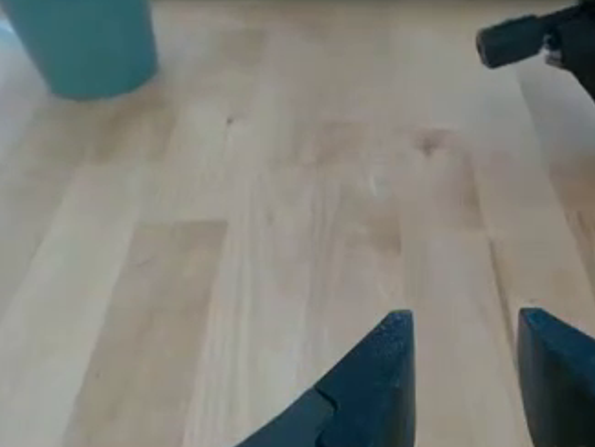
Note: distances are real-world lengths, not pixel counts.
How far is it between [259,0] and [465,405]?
0.40 m

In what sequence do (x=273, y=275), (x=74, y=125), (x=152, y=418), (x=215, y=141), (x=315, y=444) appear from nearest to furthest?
(x=315, y=444), (x=152, y=418), (x=273, y=275), (x=215, y=141), (x=74, y=125)

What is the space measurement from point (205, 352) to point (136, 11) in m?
0.25

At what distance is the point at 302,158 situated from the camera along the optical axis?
0.37 m

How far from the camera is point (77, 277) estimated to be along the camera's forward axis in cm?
31.8

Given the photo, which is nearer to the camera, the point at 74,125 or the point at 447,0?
the point at 74,125

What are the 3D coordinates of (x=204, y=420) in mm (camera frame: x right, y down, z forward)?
(-37, 80, 252)

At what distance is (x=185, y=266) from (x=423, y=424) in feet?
0.47

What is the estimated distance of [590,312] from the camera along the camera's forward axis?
264 millimetres

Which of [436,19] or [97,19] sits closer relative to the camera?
[97,19]

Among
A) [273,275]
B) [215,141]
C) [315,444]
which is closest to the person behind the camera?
[315,444]

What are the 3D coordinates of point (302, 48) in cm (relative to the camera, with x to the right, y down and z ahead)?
(0.6, -13.4, 46.2)

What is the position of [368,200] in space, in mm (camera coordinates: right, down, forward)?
(41, -13, 336)

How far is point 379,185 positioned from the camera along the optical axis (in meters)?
0.34

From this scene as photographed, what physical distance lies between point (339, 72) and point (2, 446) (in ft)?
0.99

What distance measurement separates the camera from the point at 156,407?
0.26 metres

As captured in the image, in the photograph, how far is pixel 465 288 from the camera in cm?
28.4

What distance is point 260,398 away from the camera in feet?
0.84

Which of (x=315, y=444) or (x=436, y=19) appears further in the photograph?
(x=436, y=19)

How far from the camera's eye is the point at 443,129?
0.38 meters

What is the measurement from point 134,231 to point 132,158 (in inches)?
2.56

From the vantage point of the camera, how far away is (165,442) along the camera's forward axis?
24.8cm

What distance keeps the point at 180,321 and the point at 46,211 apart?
11.7cm
